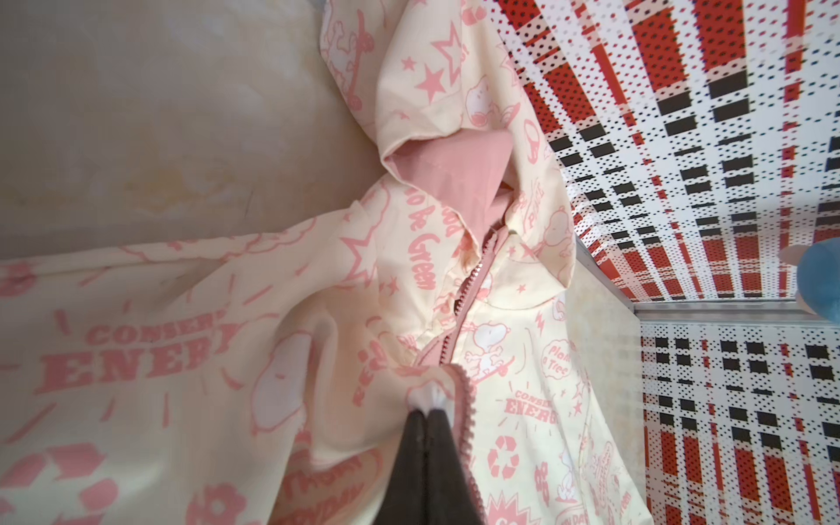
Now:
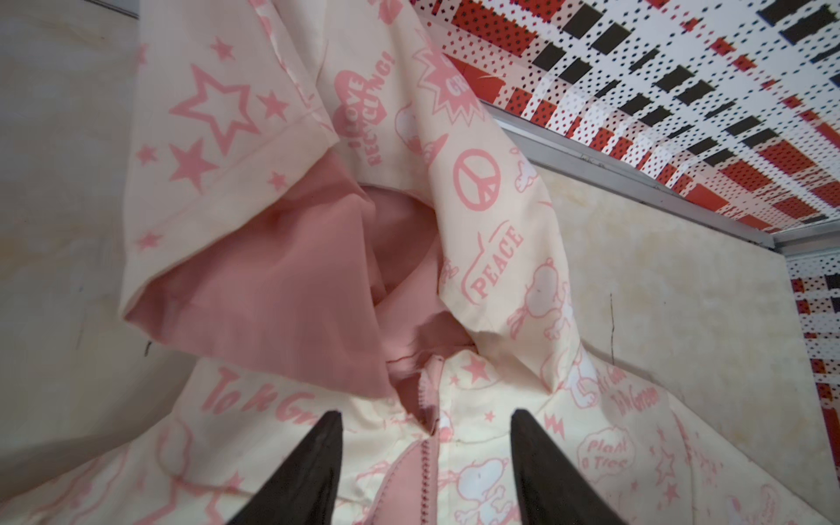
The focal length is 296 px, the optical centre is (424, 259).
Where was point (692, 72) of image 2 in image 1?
[635, 188]
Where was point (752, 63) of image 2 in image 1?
[666, 196]
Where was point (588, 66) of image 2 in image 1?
[581, 160]
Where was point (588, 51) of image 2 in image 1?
[586, 151]
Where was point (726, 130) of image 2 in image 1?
[636, 229]
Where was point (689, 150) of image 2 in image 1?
[612, 234]
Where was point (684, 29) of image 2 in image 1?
[643, 162]
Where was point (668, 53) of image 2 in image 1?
[628, 172]
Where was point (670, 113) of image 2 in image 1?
[612, 207]
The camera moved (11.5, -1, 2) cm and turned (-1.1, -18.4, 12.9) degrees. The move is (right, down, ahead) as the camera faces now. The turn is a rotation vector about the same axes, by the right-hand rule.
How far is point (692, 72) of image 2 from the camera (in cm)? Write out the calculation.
In image 1: (635, 188)
Lens distortion: small, but non-square pixels can throw off triangulation
Depth by eye ~ 25.4 cm
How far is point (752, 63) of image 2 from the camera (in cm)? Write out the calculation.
In image 1: (666, 196)
Lens distortion: small, but non-square pixels can throw off triangulation
Depth by eye ~ 23.9 cm
